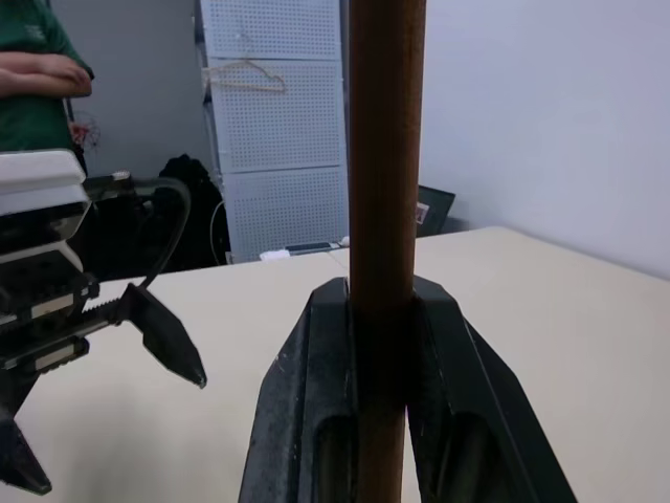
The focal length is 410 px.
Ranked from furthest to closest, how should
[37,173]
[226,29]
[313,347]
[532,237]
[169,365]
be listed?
[226,29]
[532,237]
[169,365]
[37,173]
[313,347]

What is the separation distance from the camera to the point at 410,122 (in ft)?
0.230

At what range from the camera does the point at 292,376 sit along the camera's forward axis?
0.213 feet

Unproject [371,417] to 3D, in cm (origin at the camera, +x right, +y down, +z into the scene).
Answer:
(0.8, 3.3, 8.2)

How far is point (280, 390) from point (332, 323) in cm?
1.5

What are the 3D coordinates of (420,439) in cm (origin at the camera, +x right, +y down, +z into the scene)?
(1.6, 3.2, 7.0)

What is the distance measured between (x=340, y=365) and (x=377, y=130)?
39 millimetres

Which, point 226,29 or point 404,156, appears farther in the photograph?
point 226,29

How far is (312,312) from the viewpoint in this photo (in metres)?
0.076

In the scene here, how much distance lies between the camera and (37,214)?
164 millimetres

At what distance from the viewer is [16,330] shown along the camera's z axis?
0.185 metres

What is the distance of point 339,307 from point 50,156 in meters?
0.150

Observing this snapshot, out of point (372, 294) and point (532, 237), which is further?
point (532, 237)

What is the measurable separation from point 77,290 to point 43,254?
2.4 centimetres

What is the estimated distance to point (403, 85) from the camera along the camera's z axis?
6.8 cm

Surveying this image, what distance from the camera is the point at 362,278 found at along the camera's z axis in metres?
0.076

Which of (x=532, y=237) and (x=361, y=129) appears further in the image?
(x=532, y=237)

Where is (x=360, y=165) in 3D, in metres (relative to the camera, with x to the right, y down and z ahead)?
(0.005, -0.015, 0.072)

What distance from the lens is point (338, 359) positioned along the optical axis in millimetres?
65

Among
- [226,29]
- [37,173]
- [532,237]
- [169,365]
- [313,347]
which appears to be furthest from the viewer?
[226,29]

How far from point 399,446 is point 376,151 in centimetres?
6.1

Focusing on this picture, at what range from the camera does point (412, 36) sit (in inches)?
2.64
